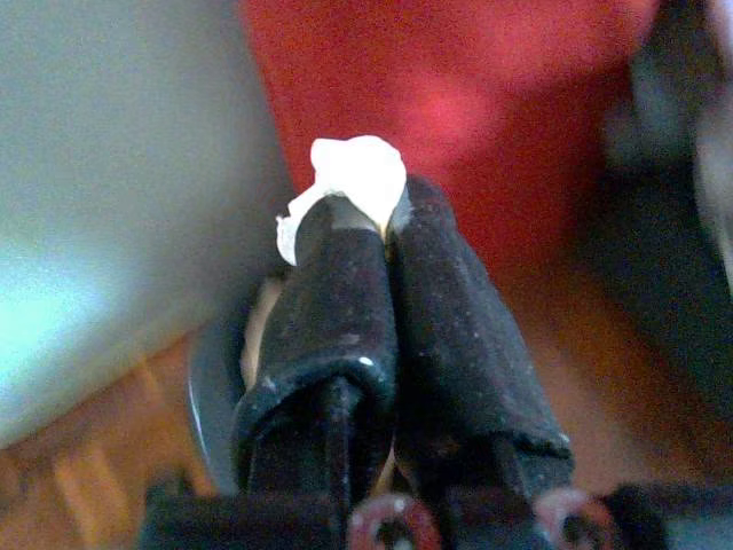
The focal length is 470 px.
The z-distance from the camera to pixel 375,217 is 7 cm.
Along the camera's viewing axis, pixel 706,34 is 31 cm out.
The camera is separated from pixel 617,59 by 38 cm.
